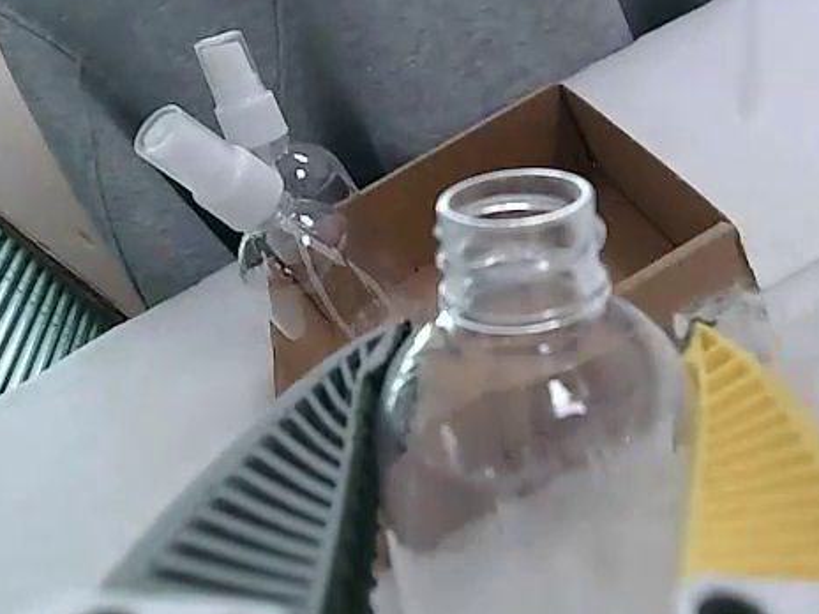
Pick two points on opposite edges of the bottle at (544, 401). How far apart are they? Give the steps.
Real size ≈ 3.9 cm
Endpoints: (382, 401), (683, 401)
Size in pixels = 683 − 382 = 301 px
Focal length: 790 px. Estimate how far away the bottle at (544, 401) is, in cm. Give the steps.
Distance = focal length × real size / size in pixels = 790 × 3.9 / 301 = 10.2 cm
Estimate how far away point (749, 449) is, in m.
0.10
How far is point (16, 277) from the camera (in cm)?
95.4
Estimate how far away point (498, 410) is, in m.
0.10
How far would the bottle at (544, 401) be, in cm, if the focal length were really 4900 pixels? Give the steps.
Distance = focal length × real size / size in pixels = 4900 × 3.9 / 301 = 63.5 cm
